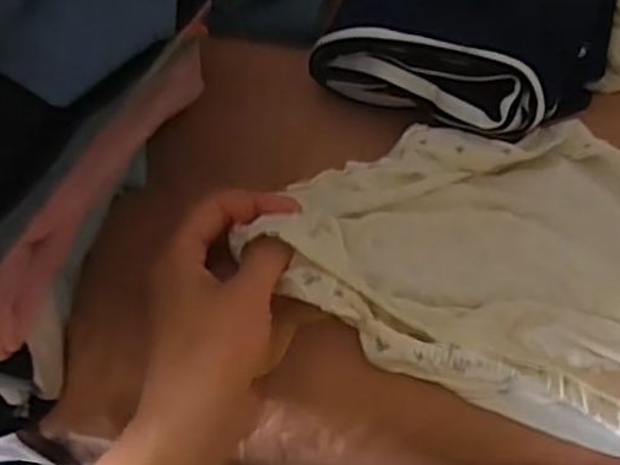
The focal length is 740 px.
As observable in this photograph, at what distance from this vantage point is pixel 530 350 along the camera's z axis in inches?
14.60

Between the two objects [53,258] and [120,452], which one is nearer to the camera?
[120,452]

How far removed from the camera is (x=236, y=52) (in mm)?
502

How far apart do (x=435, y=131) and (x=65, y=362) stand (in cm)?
24.2

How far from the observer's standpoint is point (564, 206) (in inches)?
15.85

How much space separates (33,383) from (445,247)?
223 mm

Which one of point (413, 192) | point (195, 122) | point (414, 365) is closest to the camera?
point (414, 365)

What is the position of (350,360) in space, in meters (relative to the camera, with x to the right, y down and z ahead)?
(0.022, 0.068, 0.391)

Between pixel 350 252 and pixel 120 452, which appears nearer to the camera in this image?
pixel 120 452

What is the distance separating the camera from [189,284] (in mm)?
357

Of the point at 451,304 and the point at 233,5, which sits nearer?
the point at 451,304

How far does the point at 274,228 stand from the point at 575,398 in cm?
17.9

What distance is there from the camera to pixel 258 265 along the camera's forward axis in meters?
0.373

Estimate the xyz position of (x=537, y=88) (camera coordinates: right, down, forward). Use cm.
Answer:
(13.1, -8.2, 41.5)

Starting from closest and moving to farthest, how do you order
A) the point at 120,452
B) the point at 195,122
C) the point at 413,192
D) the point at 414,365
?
the point at 120,452 → the point at 414,365 → the point at 413,192 → the point at 195,122

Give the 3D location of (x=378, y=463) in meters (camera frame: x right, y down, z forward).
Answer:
(0.039, 0.129, 0.404)

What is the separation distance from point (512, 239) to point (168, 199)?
202mm

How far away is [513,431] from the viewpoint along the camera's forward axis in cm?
38.2

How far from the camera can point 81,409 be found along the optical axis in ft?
1.357

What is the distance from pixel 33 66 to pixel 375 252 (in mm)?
190

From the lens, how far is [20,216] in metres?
0.319

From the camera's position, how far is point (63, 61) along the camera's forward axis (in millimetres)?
295

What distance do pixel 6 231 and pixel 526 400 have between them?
25.6cm
